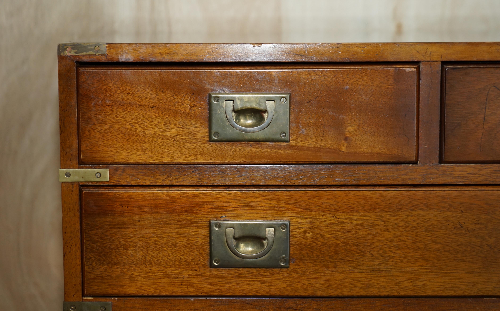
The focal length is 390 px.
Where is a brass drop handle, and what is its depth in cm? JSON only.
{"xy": [249, 115], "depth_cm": 47.2}
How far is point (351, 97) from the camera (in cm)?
45.6
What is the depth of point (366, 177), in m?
0.464
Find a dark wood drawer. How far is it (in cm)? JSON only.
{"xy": [182, 113], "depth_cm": 45.8}
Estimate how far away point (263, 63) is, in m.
0.459
